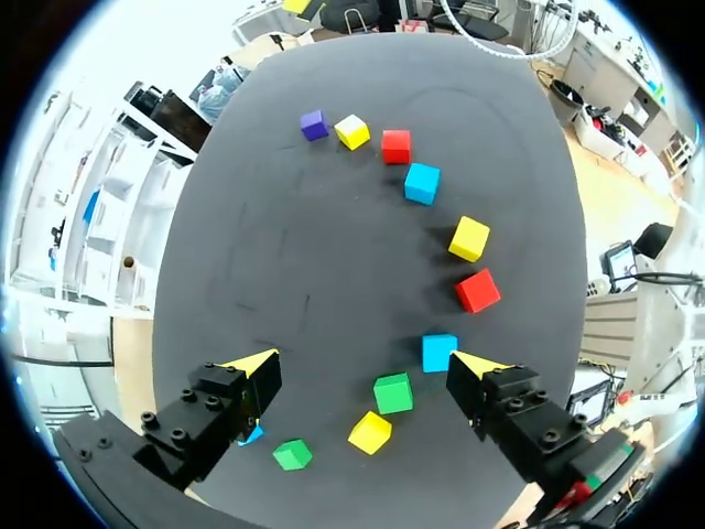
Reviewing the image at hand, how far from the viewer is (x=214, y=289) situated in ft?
0.931

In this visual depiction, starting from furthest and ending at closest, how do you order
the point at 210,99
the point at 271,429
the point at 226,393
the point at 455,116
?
1. the point at 210,99
2. the point at 455,116
3. the point at 271,429
4. the point at 226,393

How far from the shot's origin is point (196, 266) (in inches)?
11.85

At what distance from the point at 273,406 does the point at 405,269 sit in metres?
0.229

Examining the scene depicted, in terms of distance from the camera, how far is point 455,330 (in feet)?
0.697

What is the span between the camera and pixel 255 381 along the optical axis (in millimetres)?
78

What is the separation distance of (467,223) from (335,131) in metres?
0.223

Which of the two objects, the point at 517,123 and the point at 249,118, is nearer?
the point at 517,123

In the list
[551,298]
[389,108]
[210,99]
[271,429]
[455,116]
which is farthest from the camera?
[210,99]

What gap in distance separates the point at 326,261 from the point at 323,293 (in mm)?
35

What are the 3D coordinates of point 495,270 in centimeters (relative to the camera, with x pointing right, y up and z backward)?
(13.7, -0.1, -21.3)

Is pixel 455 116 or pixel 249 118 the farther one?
pixel 249 118

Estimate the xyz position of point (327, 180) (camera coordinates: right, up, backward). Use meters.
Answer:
(-0.044, 0.112, -0.273)

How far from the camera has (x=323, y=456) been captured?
21.2 cm

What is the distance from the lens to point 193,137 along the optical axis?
1198 mm

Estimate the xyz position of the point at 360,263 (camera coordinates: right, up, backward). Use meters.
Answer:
(-0.002, 0.006, -0.245)

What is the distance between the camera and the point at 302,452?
0.206m

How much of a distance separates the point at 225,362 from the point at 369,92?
1.505 feet

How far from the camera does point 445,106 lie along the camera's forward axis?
0.853 feet

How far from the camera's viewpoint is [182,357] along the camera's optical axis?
282 mm

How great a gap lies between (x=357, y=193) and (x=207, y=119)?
1968mm

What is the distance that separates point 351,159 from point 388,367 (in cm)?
24.8

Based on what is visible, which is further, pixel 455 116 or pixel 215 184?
pixel 215 184
